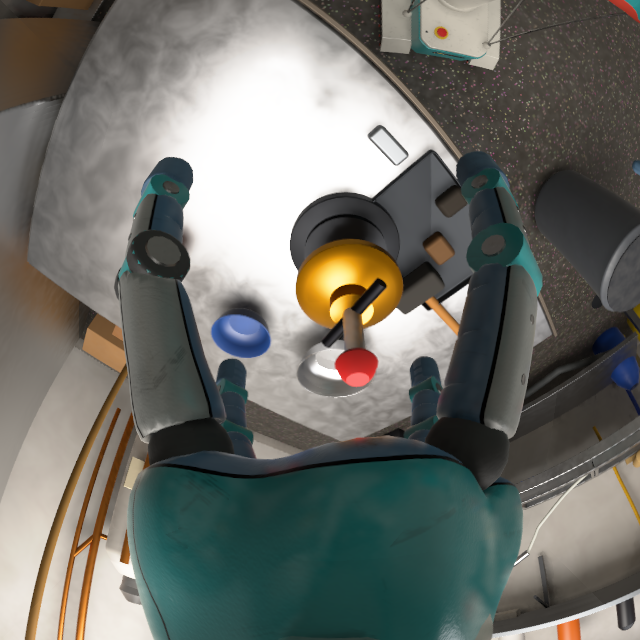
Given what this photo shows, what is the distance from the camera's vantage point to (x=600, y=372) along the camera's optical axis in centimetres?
162.6

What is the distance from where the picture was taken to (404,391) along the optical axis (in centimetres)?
83.0

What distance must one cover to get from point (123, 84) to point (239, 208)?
307 millimetres

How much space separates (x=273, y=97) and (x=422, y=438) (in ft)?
1.499

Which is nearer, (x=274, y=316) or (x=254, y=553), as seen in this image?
(x=254, y=553)

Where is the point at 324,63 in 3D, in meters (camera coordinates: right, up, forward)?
(0.006, 0.358, 0.323)

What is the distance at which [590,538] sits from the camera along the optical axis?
1.326m

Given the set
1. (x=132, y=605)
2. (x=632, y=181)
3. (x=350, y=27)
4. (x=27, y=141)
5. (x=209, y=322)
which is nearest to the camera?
(x=27, y=141)

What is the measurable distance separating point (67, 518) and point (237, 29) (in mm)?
2374

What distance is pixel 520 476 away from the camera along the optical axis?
219.1cm

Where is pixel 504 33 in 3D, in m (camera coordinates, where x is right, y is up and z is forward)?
(0.737, 1.144, 0.675)

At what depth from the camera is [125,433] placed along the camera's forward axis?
1.717 meters

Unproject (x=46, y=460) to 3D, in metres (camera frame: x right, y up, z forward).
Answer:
(-1.763, -0.906, 1.268)

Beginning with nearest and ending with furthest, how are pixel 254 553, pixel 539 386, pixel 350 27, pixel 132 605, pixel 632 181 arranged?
pixel 254 553
pixel 350 27
pixel 632 181
pixel 132 605
pixel 539 386

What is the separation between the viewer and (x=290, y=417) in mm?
933

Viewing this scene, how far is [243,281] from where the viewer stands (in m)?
0.584

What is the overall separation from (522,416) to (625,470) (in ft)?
3.945

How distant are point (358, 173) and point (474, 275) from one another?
44.1 cm

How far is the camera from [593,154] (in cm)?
94.5

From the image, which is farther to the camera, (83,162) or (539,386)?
(539,386)

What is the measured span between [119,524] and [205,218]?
165.6 cm

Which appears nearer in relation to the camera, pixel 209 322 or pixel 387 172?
pixel 387 172

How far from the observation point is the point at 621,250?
670mm
